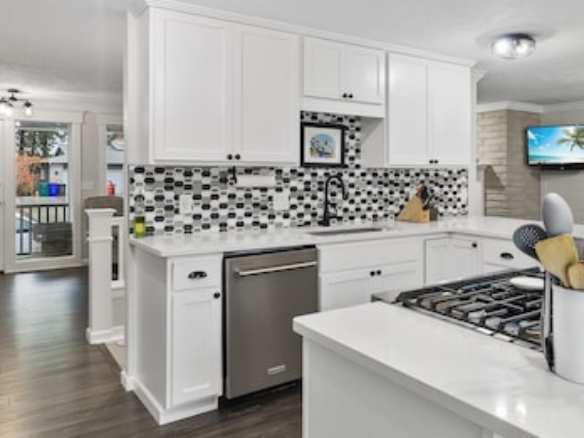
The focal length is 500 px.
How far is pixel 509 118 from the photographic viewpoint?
250 inches

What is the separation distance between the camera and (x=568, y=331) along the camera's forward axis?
877mm

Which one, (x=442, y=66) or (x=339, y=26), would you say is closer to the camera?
(x=339, y=26)

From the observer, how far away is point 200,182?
10.7 ft

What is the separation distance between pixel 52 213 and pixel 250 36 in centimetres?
523

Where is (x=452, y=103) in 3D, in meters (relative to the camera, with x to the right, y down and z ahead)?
(1.33, -0.96, 4.00)

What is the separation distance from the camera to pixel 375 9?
2823 mm

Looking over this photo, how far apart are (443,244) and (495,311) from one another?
2324mm

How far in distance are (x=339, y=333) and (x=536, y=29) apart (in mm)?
2880

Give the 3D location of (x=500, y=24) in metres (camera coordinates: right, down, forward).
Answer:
(1.34, -1.25, 3.04)

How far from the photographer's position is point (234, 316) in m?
2.70

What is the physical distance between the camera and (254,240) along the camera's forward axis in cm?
288

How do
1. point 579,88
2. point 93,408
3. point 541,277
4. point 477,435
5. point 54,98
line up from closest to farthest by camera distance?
1. point 477,435
2. point 541,277
3. point 93,408
4. point 579,88
5. point 54,98

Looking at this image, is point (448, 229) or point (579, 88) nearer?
point (448, 229)

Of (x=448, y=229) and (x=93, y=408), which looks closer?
(x=93, y=408)

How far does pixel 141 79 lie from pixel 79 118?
4522mm

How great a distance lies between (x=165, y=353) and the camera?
8.54 feet

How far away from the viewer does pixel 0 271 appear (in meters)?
6.76

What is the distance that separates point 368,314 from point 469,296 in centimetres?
31

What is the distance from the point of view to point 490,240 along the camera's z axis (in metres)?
3.28

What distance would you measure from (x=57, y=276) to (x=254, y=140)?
4.48 meters

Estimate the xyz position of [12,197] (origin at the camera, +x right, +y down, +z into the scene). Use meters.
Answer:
(-3.55, -0.30, 6.78)

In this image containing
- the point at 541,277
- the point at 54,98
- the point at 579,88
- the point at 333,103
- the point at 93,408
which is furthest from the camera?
the point at 54,98
